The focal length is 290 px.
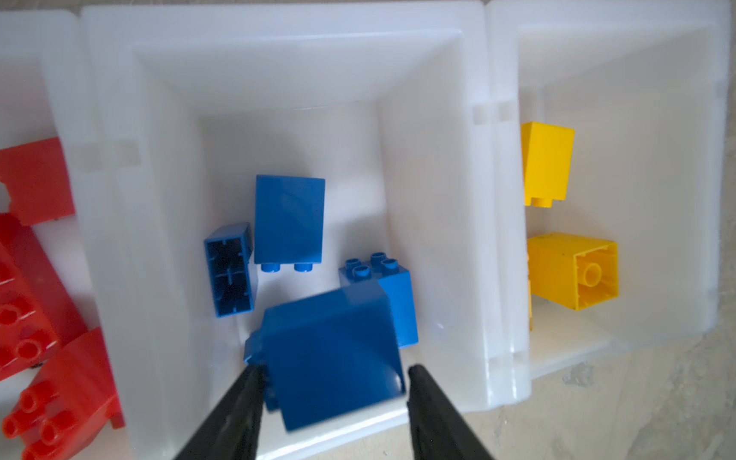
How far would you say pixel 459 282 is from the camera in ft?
0.402

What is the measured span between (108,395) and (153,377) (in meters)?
0.067

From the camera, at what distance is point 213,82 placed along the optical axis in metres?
0.097

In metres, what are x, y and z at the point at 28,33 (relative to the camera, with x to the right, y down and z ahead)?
(-0.085, -0.046, 0.061)

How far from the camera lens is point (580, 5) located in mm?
111

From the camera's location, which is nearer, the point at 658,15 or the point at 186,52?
the point at 186,52

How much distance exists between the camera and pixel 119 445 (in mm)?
132

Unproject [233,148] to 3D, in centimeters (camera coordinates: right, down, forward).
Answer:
(-7.2, -4.1, 14.6)

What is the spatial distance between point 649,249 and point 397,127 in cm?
14.7

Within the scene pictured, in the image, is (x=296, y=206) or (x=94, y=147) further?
(x=296, y=206)

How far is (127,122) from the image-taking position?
70mm

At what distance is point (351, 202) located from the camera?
0.564 feet

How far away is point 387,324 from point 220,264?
2.98 inches

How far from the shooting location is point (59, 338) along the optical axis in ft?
0.383

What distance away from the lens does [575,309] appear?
0.181 m

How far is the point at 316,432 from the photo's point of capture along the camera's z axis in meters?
0.139

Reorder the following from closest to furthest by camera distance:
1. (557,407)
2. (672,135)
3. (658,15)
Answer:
(658,15) < (672,135) < (557,407)

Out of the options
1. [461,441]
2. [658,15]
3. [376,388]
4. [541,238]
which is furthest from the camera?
[541,238]

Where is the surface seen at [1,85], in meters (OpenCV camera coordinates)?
(-0.104, -0.038, 0.068)

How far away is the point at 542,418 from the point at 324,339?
248 millimetres

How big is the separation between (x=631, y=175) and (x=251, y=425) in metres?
0.212

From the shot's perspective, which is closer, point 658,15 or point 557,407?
point 658,15

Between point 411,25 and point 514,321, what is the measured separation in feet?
0.352
